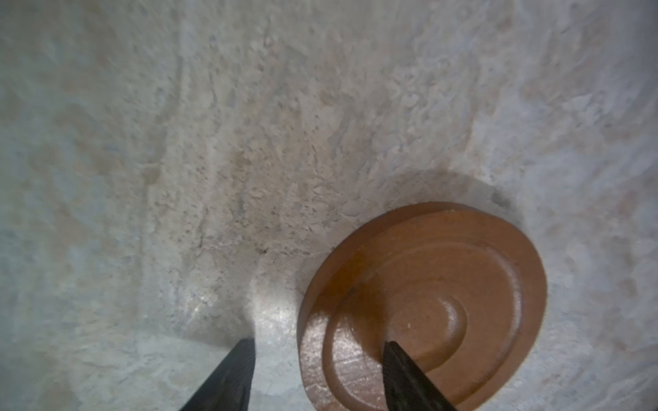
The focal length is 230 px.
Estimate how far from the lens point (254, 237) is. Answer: 3.3 inches from the camera.
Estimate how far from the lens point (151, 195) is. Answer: 3.0 inches from the camera.
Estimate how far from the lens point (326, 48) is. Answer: 2.8 inches from the camera.
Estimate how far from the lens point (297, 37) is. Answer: 2.7 inches from the camera.
